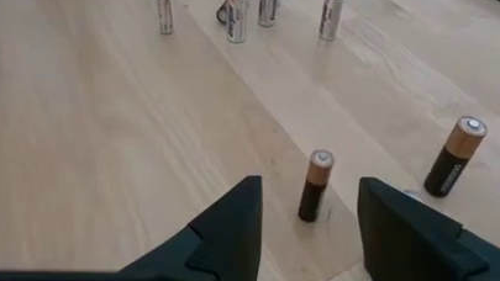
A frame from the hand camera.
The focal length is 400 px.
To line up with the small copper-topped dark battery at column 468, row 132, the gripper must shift right.
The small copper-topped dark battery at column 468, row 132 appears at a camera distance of 18.0cm.
